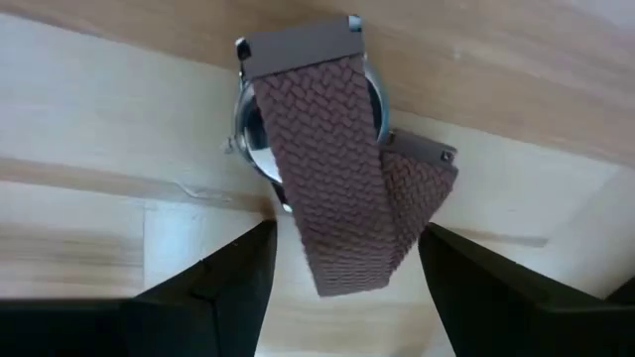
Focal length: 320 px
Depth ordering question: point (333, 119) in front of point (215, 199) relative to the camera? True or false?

true

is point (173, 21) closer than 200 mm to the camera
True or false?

true

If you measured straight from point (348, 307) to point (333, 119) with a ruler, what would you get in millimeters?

98

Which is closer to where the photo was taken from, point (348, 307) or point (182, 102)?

point (182, 102)

